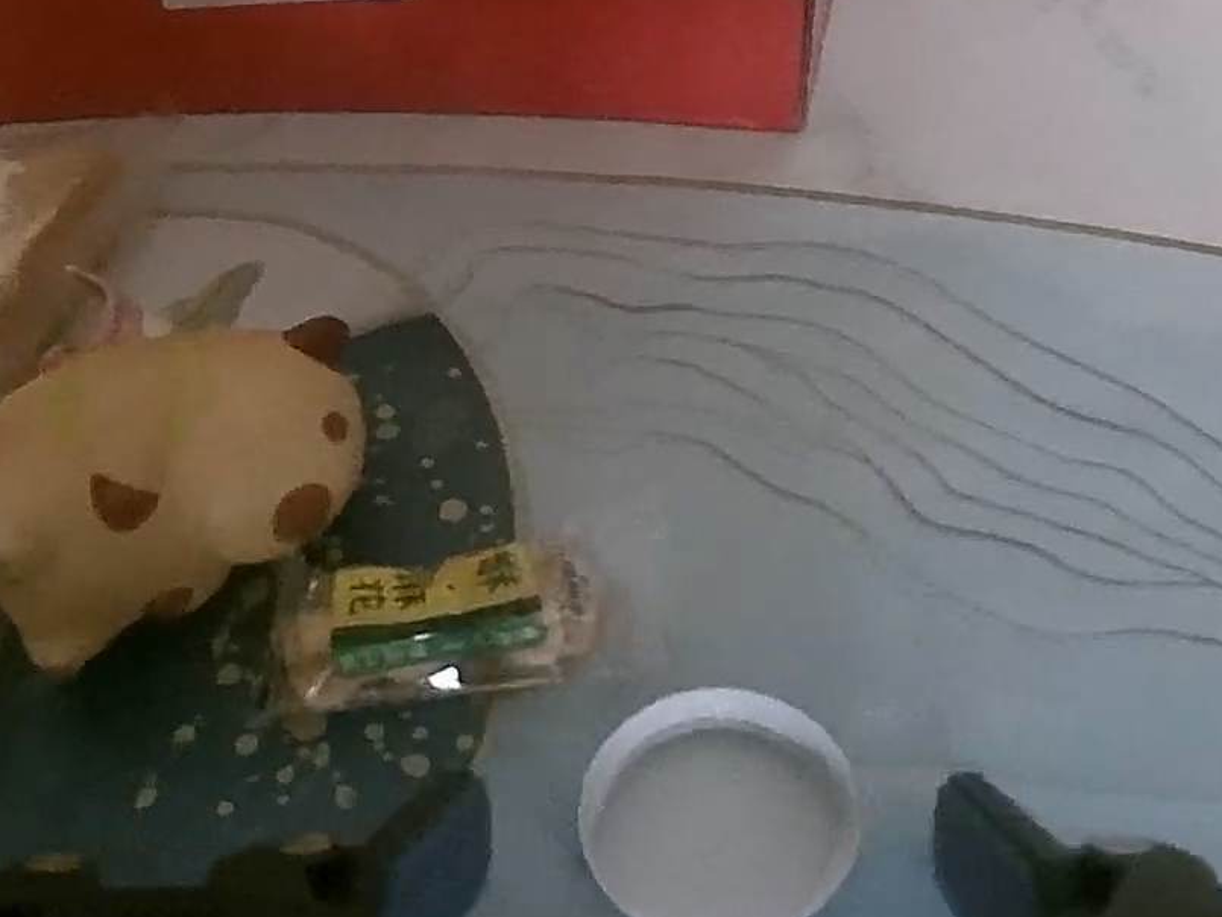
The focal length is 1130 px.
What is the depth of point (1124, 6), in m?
0.338
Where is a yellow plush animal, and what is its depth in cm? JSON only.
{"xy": [166, 483], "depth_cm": 16.7}
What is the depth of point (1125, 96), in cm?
30.1
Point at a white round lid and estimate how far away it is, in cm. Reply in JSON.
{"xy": [720, 817], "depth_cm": 16.1}
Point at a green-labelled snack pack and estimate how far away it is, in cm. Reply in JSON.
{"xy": [439, 627], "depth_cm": 17.5}
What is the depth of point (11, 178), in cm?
23.7
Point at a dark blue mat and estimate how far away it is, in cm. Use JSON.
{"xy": [257, 741], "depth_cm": 18.0}
